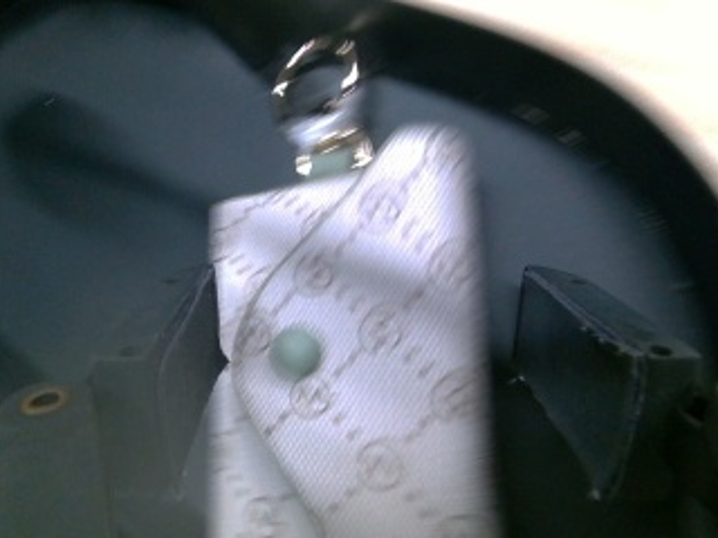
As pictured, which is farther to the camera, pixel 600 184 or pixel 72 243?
pixel 72 243

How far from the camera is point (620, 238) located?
11.0cm

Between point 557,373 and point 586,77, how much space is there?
0.075 m

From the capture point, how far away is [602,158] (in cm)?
11.4

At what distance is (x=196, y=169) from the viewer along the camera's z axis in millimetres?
147

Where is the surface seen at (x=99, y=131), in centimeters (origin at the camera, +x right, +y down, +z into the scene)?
(-9.0, -4.8, 16.2)

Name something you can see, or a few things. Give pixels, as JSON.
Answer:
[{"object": "metal ring", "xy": [315, 77]}, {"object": "pouch", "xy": [366, 256]}]

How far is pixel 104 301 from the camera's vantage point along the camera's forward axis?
0.490 ft

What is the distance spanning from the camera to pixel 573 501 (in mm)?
101

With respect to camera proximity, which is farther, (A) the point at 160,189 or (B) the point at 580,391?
(A) the point at 160,189

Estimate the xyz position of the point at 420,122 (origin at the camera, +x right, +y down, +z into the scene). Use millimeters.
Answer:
(16, -38, 127)

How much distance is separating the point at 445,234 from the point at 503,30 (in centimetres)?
6.1

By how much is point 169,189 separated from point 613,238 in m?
0.122

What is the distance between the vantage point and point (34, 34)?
0.181 m

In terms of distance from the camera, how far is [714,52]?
11.5cm

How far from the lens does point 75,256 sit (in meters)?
0.156

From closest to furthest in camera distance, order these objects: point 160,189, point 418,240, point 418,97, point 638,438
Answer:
point 638,438, point 418,240, point 418,97, point 160,189
